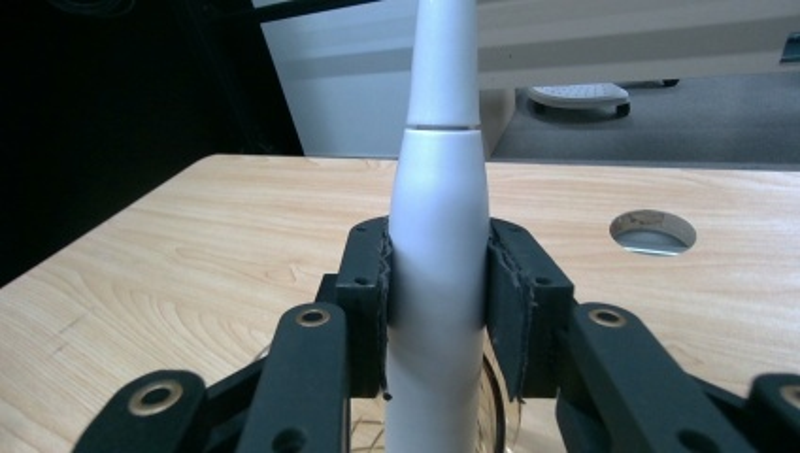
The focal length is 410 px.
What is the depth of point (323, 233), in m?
0.359
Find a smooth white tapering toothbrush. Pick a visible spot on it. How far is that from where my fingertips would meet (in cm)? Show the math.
Where the fingertips would meet: at (431, 250), depth ~ 11.2 cm
Smooth white tapering toothbrush: at (440, 197), depth ~ 8.6 cm
Ahead = object depth - fingertip depth = 8.6 - 11.2 = -2.6 cm
Right of the fingertips ~ 0.0 cm
Down from the fingertips ~ -1.3 cm
Distance = sqrt(ahead**2 + right**2 + down**2) = sqrt((-2.6)**2 + 0.0**2 + (-1.3)**2) = 2.9 cm
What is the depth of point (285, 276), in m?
0.320
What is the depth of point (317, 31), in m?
1.413
